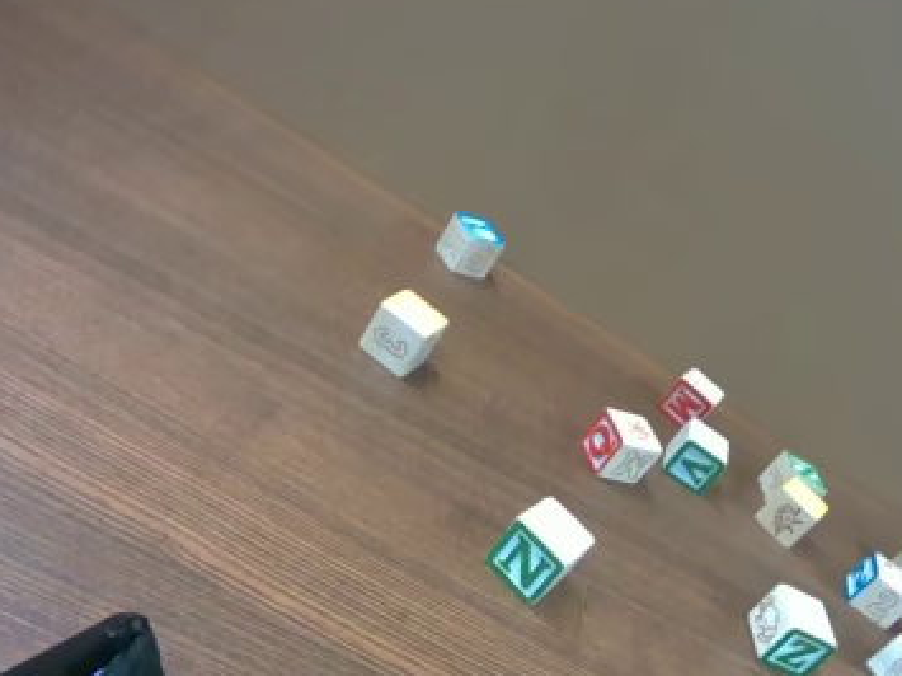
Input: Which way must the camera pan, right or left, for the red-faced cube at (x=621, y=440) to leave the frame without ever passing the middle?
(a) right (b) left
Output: b
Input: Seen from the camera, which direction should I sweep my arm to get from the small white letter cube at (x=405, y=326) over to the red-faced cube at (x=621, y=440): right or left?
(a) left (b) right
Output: b
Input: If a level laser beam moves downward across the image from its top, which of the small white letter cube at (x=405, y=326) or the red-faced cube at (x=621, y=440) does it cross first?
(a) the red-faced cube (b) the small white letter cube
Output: b
